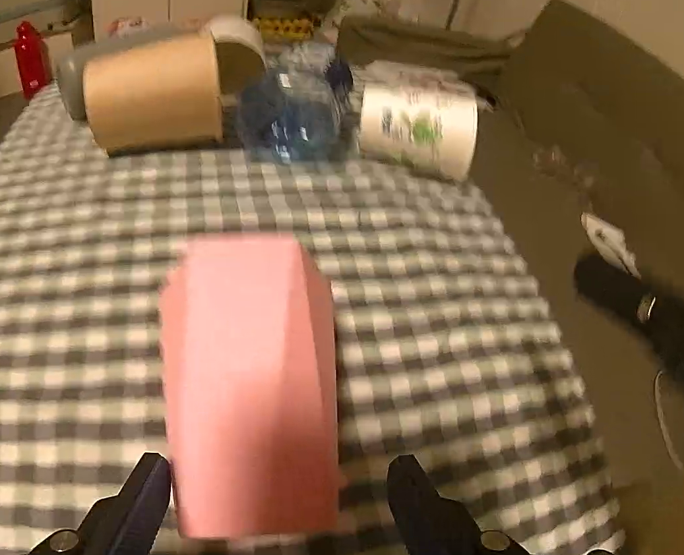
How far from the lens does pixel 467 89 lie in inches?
42.74

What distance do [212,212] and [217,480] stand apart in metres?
0.166

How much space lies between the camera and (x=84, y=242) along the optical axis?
0.196 m

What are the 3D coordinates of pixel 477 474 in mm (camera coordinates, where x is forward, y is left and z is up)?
(161, -64, -85)

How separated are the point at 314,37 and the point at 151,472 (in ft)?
6.935

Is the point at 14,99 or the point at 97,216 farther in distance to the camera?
the point at 14,99

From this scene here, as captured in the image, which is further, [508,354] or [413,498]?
[508,354]

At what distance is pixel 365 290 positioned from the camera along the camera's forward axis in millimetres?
216

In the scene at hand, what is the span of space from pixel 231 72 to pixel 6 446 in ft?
1.046

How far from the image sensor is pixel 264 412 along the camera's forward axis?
114 mm

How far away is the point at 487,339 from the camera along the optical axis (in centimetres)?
21.3

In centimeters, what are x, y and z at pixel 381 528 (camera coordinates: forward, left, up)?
(13.6, -1.9, -9.6)

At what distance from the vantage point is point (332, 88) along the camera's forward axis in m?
0.257

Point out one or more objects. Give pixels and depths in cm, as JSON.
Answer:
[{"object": "pink faceted cup", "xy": [252, 387], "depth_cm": 11.6}, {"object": "checked tablecloth", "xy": [43, 315], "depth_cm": 16.1}]

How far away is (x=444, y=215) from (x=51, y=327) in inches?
9.86

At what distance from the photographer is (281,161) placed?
27.7 centimetres

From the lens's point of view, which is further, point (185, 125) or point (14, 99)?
point (14, 99)

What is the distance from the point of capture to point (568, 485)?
0.547 ft
